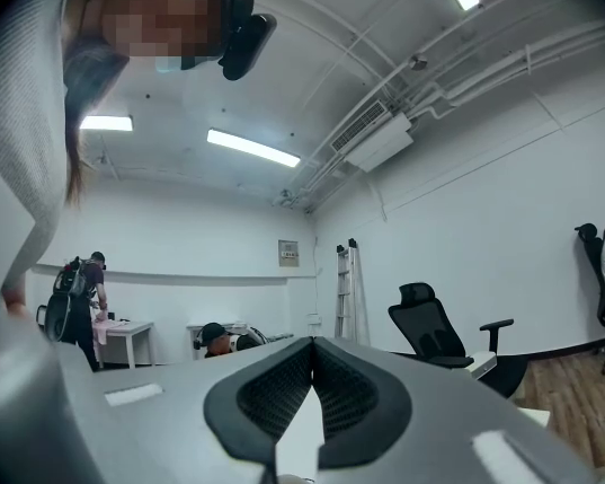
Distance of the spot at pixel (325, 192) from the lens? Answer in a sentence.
The distance between the lens and the spot at pixel (325, 192) is 3.37m.
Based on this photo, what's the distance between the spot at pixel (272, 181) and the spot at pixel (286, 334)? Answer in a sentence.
In the real scene, the spot at pixel (272, 181) and the spot at pixel (286, 334) are separated by 2.76m, point to point.
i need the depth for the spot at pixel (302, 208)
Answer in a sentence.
From where the picture was taken, the spot at pixel (302, 208) is about 3.75m away.
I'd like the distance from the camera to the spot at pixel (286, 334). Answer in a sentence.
The photo places the spot at pixel (286, 334) at a depth of 2.71m.
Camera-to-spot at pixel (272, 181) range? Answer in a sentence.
Relative to the camera, the spot at pixel (272, 181) sits at a depth of 3.09m.
